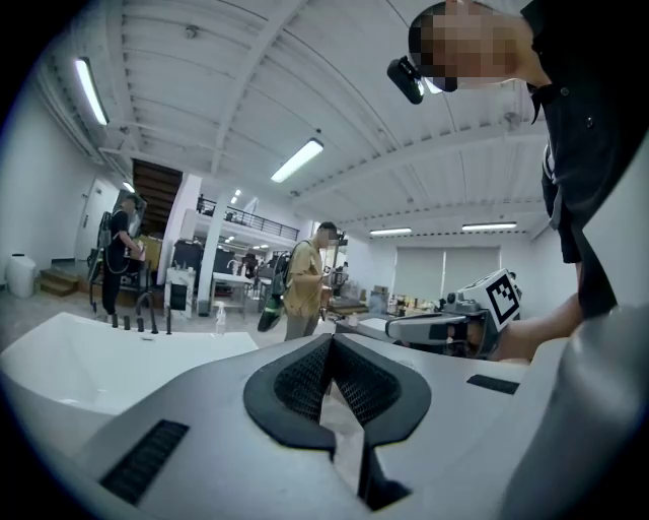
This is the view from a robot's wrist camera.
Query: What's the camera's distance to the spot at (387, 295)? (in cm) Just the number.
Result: 505.1
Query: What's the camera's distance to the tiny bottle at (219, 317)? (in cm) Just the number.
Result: 91.8
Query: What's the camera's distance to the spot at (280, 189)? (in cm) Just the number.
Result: 313.4
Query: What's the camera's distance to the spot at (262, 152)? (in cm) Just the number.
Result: 202.8
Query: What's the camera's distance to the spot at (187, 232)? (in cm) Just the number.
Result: 306.5
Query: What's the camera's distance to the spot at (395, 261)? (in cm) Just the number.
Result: 514.6
